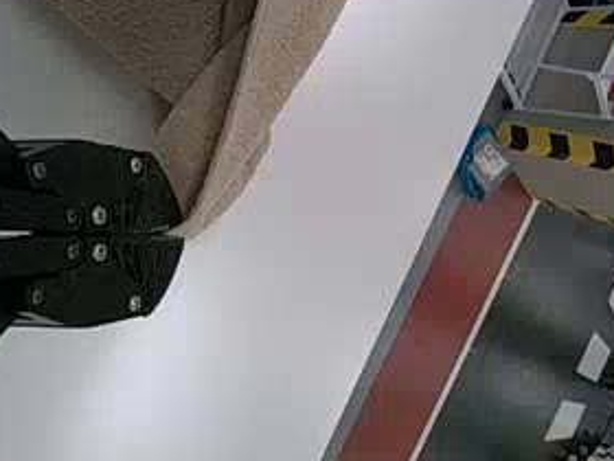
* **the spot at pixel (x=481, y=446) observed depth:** 147.7 in.
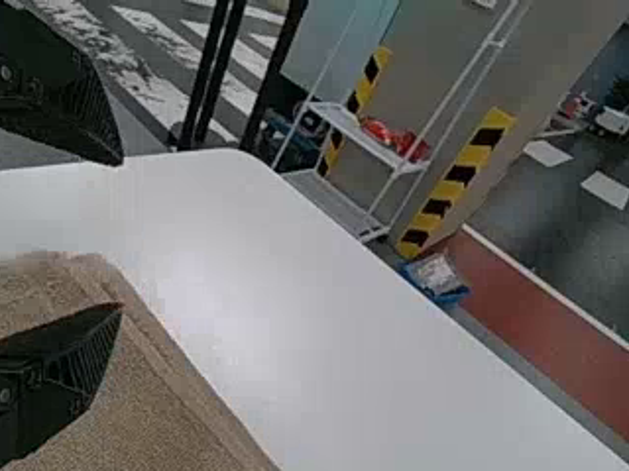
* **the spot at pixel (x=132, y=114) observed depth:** 94.0 in.
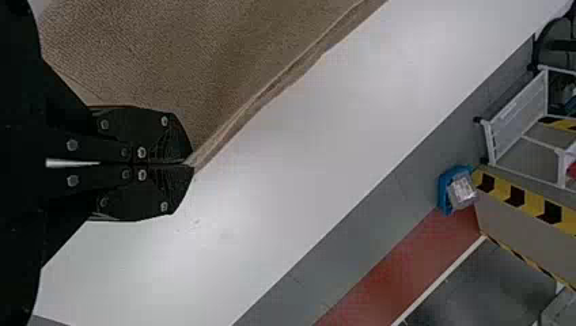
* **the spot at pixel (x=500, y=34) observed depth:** 16.3 in.
